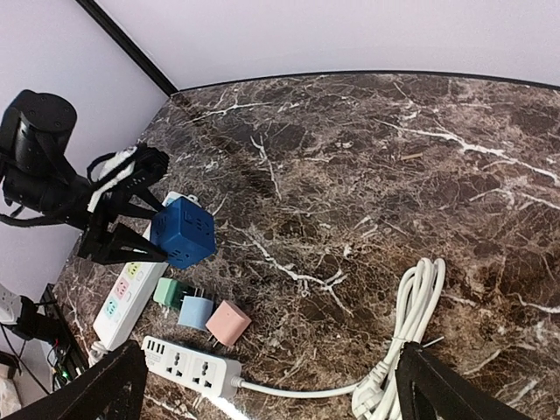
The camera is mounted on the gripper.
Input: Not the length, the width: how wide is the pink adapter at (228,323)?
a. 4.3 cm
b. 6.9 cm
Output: a
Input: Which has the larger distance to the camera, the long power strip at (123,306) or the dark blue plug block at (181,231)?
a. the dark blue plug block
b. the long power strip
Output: b
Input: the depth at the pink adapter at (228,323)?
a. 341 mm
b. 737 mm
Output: a
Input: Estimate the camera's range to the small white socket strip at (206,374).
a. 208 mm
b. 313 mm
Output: b
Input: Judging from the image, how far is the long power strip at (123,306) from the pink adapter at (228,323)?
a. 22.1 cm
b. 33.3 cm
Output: a
